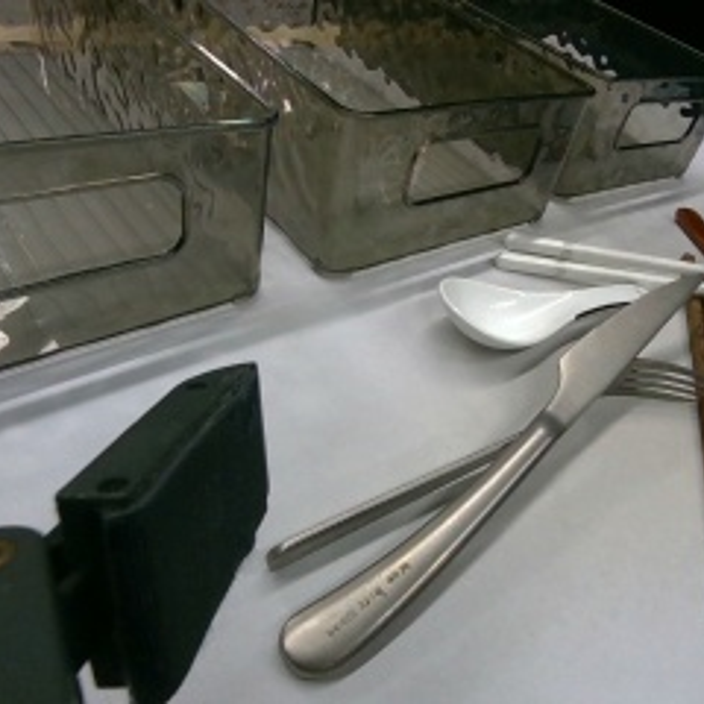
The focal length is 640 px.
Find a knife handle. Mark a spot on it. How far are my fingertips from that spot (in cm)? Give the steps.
Where the fingertips would meet: pixel (505, 394), depth ~ 11.4 cm
Knife handle: pixel (335, 632), depth ~ 16.7 cm
Ahead = object depth - fingertip depth = 16.7 - 11.4 = 5.3 cm
Right of the fingertips ~ -4.0 cm
Down from the fingertips ~ 6.6 cm
Distance = sqrt(ahead**2 + right**2 + down**2) = sqrt(5.3**2 + (-4.0)**2 + 6.6**2) = 9.4 cm
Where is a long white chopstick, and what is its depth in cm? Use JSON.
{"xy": [573, 271], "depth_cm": 32.9}
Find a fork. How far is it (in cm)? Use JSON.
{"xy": [655, 379], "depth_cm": 28.3}
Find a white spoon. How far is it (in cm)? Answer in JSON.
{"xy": [508, 318], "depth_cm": 27.2}
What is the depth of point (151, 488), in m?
0.07
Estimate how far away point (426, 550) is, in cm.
18.5
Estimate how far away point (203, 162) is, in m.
0.20
